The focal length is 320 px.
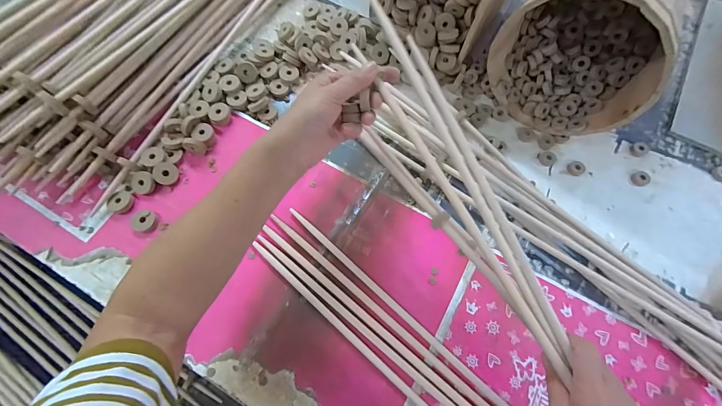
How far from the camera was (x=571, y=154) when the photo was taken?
0.546 metres

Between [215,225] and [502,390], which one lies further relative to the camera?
[502,390]

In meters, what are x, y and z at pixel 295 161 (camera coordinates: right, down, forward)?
(-0.066, -0.042, 0.322)

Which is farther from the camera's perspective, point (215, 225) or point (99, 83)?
point (99, 83)

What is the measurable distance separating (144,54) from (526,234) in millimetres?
674

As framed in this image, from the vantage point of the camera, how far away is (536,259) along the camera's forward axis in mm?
488

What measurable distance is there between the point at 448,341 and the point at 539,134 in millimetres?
378

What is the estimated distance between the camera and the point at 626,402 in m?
0.277

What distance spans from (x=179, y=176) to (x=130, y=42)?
0.741 feet

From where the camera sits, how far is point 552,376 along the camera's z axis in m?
0.321

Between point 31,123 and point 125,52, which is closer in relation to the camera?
point 31,123

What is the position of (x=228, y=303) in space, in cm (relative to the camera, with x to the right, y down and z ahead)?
(-18.5, 14.1, 44.8)

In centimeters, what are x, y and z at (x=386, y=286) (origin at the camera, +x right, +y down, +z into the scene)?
(3.8, 12.3, 46.8)

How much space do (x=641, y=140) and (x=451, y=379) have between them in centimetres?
52.1

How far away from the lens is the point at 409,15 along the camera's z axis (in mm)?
575

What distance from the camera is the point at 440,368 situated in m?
0.426

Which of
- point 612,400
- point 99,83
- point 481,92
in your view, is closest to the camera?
point 612,400

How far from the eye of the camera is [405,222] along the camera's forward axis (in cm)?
50.5

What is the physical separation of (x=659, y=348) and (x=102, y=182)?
0.855 metres

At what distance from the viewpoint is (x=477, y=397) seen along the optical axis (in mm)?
416

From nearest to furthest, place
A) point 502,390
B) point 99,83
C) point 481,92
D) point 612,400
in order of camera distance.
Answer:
point 612,400 < point 502,390 < point 99,83 < point 481,92

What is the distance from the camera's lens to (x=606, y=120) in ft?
1.650

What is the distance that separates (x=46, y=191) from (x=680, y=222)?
3.253ft
